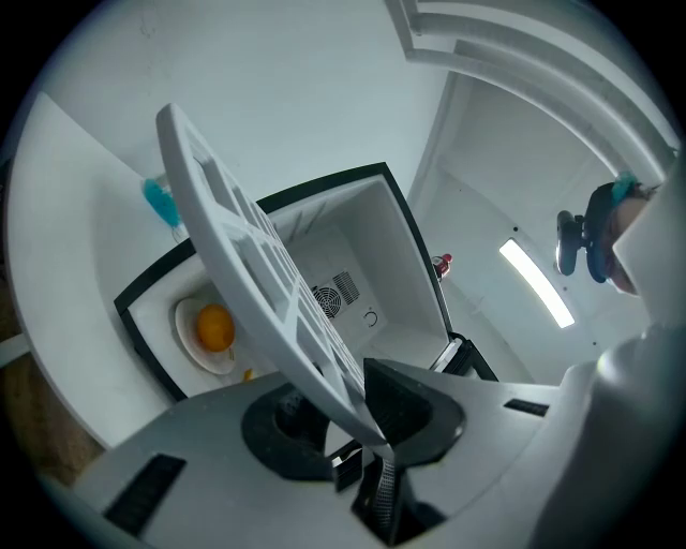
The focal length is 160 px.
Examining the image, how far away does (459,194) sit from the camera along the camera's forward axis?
68.07 inches

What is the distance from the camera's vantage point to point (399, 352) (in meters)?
0.36

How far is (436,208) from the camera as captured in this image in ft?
7.00

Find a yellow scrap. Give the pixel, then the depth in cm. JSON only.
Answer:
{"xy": [249, 373], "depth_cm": 27.6}

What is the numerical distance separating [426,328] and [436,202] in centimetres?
240.9

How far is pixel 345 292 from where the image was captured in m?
0.44

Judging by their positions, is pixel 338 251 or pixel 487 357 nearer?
pixel 338 251

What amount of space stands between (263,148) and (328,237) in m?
0.50

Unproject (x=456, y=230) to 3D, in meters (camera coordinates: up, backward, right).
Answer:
(0.706, -2.050, 1.618)

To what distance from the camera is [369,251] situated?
38.4 cm

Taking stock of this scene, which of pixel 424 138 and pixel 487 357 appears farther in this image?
pixel 487 357

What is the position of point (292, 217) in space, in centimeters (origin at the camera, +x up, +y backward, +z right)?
(8.3, -20.6, -7.3)

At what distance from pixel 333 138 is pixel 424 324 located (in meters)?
0.88

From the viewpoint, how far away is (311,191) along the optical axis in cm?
19.4

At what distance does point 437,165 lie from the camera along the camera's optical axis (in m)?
1.62

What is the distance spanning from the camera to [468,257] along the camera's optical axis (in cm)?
208.3

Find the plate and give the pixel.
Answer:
(191, 335)

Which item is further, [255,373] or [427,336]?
[427,336]

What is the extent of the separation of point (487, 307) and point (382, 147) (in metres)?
2.79
